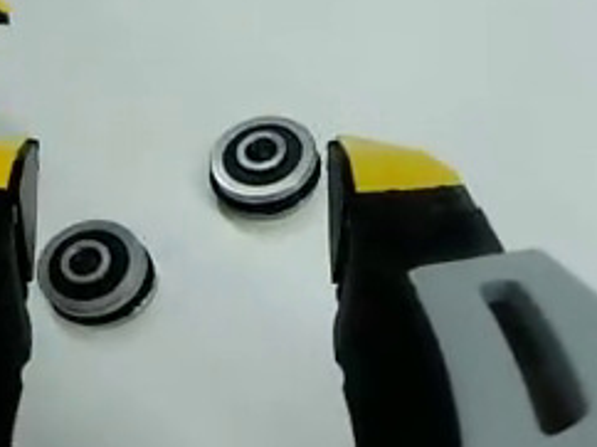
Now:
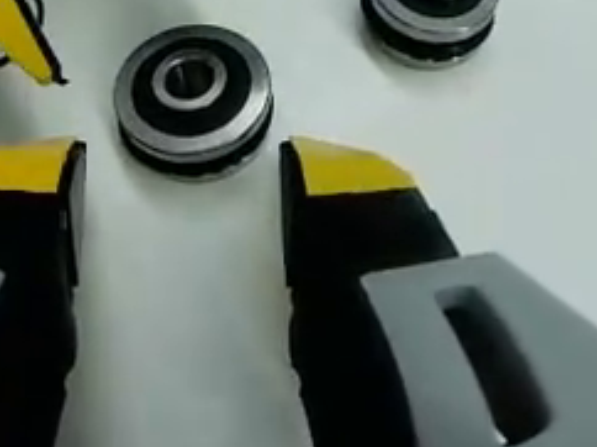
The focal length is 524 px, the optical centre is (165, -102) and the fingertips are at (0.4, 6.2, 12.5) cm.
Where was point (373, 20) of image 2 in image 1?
[218, 191]
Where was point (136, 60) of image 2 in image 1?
[49, 252]
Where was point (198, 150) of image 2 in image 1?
[99, 307]
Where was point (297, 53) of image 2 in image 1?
[168, 223]
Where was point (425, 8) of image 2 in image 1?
[253, 178]
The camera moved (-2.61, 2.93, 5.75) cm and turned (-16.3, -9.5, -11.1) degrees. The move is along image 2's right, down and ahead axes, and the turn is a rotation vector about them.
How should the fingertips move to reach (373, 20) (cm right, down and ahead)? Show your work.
Same point in image 1: (218, 191)
Lens distortion: too large to triangulate
Estimated depth ≈ 14.4 cm
Right of the camera ≈ 6.2 cm
Down from the camera ≈ 3.6 cm
From the fingertips = (right, down, depth) - fingertips = (6.2, 3.6, 14.4) - (0.4, 6.2, 12.5) = (5.8, -2.6, 1.9) cm
Is that point where the fingertips would close? no
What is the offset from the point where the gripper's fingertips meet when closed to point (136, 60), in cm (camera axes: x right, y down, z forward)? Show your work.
Same point in image 1: (49, 252)
Lens distortion: too large to triangulate
Estimated depth ≈ 13.8 cm
Right of the camera = (x - centre x) × depth / focal length = (136 - 165) × 13.8 / 524 = -0.8 cm
Down from the camera = (y - centre y) × depth / focal length = (60 - (-102)) × 13.8 / 524 = 4.3 cm
From the fingertips = (right, down, depth) - fingertips = (-0.8, 4.3, 13.8) - (0.4, 6.2, 12.5) = (-1.2, -1.9, 1.3) cm
Is that point where the fingertips would close? maybe
